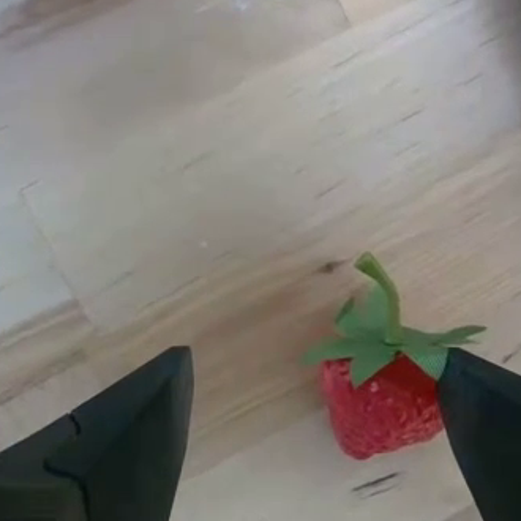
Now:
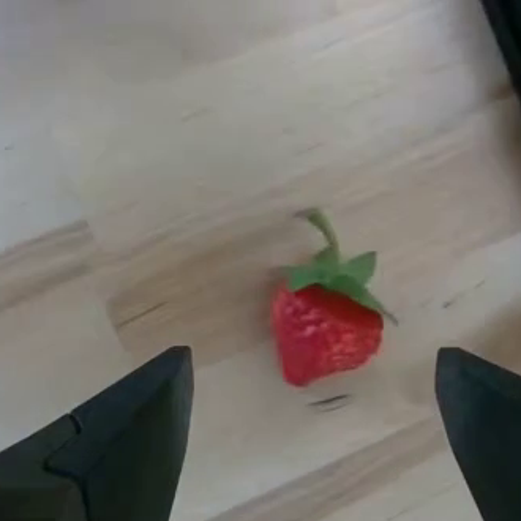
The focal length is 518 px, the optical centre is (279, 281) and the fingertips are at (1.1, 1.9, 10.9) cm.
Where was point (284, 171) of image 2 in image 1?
[303, 218]
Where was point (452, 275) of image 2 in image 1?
[511, 322]
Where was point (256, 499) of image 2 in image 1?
out of view
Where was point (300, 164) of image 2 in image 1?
[321, 209]
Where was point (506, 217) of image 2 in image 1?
out of view
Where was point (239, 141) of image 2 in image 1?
[247, 189]
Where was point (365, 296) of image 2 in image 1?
[427, 356]
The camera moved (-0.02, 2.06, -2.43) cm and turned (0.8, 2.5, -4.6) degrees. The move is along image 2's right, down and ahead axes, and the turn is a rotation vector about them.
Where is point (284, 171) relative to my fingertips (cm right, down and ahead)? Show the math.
Match in image 1: (303, 218)
Lens distortion: small
Without the rotation = (303, 218) rotated by (-0.8, -2.5, 4.6) degrees = (285, 227)
Parallax in y = 227 - 171 = 56 px
Pixels from centre = 227 - 281 = -54 px
Depth = (focal length · move down - pixels from centre · move ahead) / parallax = (518 · 2.06 - (-54) · (-2.43)) / 56 = (1067.08 - 131.22) / 56 = 935.86 / 56 = 16.7 cm
Right of the camera = (x - centre x) · depth / focal length = (284 - 279) · 16.7 / 518 = 0.2 cm
Down from the camera = (y - centre y) · depth / focal length = (171 - 281) · 16.7 / 518 = -3.5 cm
Offset = (right, down, depth) - fingertips = (0.2, -3.5, 16.7) - (1.1, 1.9, 10.9) = (-0.9, -5.4, 5.8) cm
Is that point where the fingertips would close? no
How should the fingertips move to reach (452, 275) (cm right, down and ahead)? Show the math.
Match in image 1: (511, 322)
Lens distortion: small
Without the rotation = (511, 322) rotated by (-0.8, -2.5, 4.6) degrees = (480, 346)
Parallax in y = 346 - 275 = 71 px
Pixels from centre = 346 - 281 = 65 px
Depth = (focal length · move down - pixels from centre · move ahead) / parallax = (518 · 2.06 - 65 · (-2.43)) / 71 = (1067.08 - (-157.95)) / 71 = 1225.03 / 71 = 17.3 cm
Right of the camera = (x - centre x) · depth / focal length = (452 - 279) · 17.3 / 518 = 5.8 cm
Down from the camera = (y - centre y) · depth / focal length = (275 - 281) · 17.3 / 518 = -0.2 cm
Offset = (right, down, depth) - fingertips = (5.8, -0.2, 17.3) - (1.1, 1.9, 10.9) = (4.7, -2.1, 6.4) cm
Is that point where the fingertips would close? no
